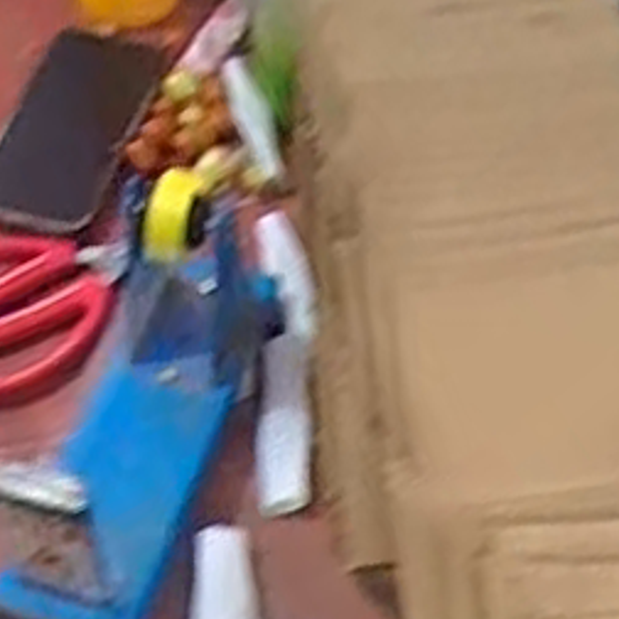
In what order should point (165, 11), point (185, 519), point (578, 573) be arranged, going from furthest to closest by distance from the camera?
point (165, 11)
point (185, 519)
point (578, 573)

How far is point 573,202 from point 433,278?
0.068 meters

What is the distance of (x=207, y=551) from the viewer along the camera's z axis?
59.0cm

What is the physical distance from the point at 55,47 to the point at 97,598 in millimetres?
373

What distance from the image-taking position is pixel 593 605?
540 millimetres

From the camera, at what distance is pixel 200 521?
606mm

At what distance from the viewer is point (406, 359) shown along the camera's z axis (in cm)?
59.7

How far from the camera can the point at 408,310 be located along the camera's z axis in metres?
0.594

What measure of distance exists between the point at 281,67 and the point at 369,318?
18.1 cm

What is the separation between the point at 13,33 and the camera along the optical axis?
812mm

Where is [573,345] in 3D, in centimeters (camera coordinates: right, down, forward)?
(11.1, 1.5, 58.7)

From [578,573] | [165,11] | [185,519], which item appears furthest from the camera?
[165,11]

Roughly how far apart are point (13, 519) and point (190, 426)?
0.122 m

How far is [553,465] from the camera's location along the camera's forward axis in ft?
1.936

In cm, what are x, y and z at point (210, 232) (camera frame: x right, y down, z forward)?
(-4.2, -3.3, 57.8)

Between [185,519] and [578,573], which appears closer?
[578,573]

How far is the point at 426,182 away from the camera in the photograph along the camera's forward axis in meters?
0.590

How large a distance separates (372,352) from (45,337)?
17.3cm

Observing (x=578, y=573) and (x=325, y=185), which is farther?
(x=325, y=185)

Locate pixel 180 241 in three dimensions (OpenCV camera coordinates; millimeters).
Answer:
(-54, -29, 578)

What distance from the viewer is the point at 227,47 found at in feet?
2.635

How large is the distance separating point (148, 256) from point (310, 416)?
0.395ft
